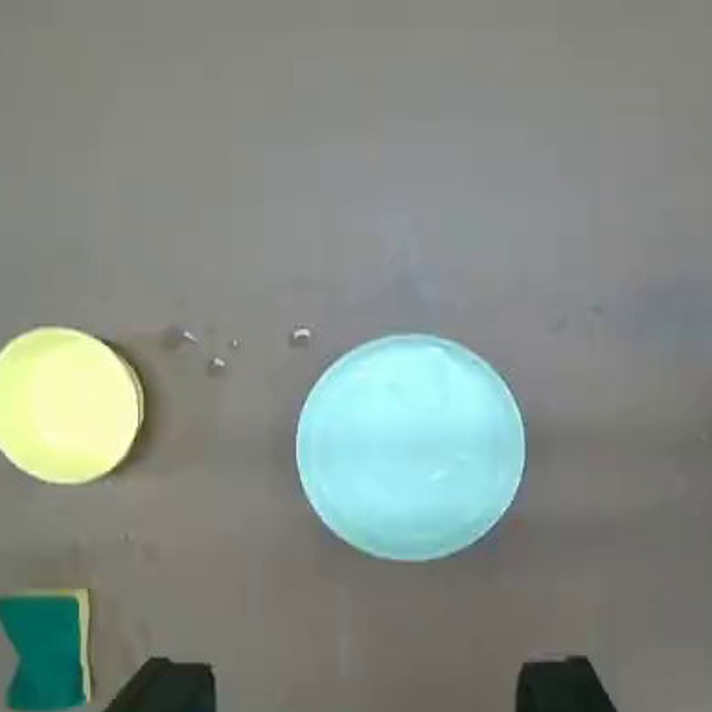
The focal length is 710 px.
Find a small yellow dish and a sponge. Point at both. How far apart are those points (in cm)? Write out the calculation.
Small yellow dish: pixel (65, 400), depth ≈ 57.9 cm
Sponge: pixel (45, 620), depth ≈ 61.3 cm
Difference in the image plane ≈ 19.2 cm
Depth difference = 61.3 - 57.9 = 3.4 cm
Straight-line distance = √(difference in the image plane² + depth difference²) = √(19.2² + 3.4²) = 19.5 cm
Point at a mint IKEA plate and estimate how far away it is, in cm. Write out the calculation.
Position in the image: (413, 427)
Edges: (297, 447), (525, 447)
Apparent span = 525 - 297 = 228 px
Physical span ≈ 18.5 cm
Distance = focal length · physical span / apparent span = 710 · 18.5 / 228 = 57.6 cm
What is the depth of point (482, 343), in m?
0.58
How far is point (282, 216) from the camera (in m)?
0.56
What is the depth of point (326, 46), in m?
0.54
